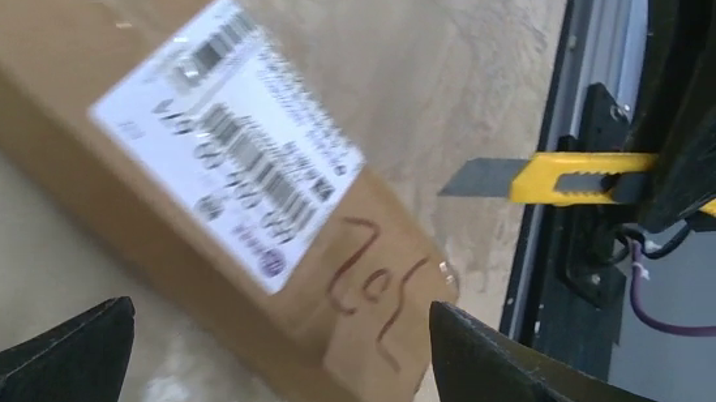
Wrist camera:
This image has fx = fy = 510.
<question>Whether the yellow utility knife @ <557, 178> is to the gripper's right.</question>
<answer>yes</answer>
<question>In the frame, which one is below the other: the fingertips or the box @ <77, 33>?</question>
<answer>The fingertips appear below the box @ <77, 33> in the frame.</answer>
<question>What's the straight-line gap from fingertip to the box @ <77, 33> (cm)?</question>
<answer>The distance separating the box @ <77, 33> from the fingertips is 9.3 cm.</answer>
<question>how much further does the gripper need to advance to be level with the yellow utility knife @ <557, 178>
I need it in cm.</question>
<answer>The remaining forward travel before the fingers are even with the yellow utility knife @ <557, 178> is 6.9 cm.</answer>
